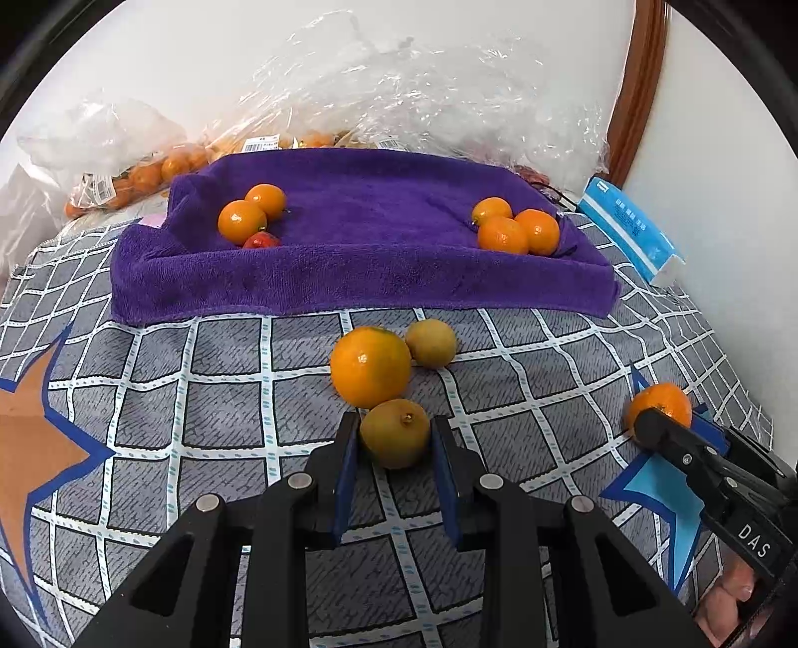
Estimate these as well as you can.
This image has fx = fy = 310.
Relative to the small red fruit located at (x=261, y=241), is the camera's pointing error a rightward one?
yes

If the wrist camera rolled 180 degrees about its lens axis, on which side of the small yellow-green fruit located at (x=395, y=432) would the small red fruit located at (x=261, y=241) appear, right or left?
right

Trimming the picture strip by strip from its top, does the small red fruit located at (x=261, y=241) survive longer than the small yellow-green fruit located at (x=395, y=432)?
no

